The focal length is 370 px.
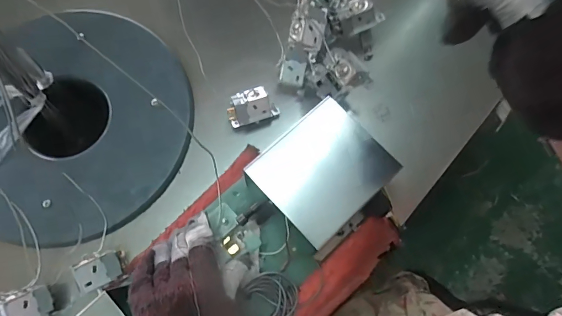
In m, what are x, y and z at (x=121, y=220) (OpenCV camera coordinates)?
(-0.194, 0.076, 0.453)

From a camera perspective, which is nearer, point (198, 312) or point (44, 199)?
point (198, 312)

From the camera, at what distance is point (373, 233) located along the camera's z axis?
1.423ft

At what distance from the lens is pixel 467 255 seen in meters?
1.310

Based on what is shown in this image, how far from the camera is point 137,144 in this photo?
18.98 inches

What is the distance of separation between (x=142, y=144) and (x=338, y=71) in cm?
26.4

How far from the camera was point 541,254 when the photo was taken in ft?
4.365

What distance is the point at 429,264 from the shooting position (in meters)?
1.279

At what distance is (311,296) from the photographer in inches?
16.95

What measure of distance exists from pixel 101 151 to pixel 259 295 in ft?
0.872

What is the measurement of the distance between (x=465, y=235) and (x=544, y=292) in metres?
0.309

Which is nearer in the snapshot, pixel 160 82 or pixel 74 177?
pixel 74 177

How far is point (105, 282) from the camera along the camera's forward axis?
409 mm

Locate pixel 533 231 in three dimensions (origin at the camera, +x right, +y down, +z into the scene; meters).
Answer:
(0.898, 0.261, 1.342)

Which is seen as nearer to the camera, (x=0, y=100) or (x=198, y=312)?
(x=198, y=312)

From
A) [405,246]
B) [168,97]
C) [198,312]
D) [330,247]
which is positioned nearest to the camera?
[198,312]

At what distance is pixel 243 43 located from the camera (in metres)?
0.524

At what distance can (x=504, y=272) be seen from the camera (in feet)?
4.256

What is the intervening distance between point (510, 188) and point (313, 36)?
1169 mm

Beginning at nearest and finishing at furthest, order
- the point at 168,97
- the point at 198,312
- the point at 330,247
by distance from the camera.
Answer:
1. the point at 198,312
2. the point at 330,247
3. the point at 168,97

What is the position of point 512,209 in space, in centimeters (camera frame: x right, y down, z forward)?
(83.8, 18.6, 136.7)

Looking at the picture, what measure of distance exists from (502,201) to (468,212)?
4.55 inches

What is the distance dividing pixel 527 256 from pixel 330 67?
123.4cm
